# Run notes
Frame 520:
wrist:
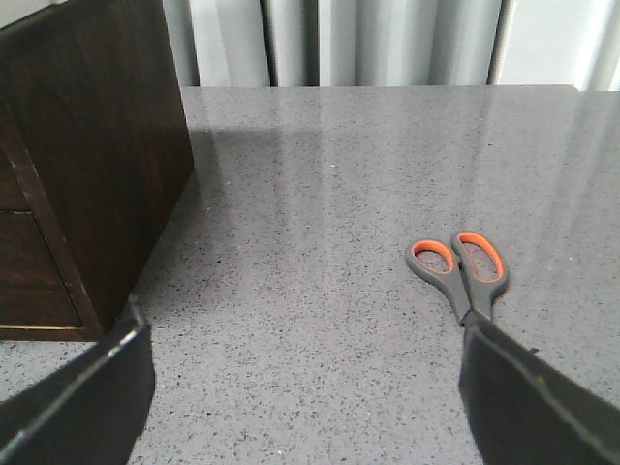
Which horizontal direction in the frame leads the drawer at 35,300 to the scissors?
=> Right
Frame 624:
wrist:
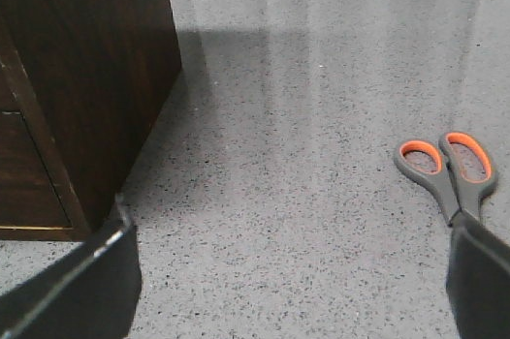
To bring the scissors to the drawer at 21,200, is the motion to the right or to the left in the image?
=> Left
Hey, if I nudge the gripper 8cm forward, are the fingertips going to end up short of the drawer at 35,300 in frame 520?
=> Yep
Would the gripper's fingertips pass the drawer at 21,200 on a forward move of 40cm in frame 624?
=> Yep
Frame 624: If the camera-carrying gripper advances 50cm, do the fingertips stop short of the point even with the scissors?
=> Nope
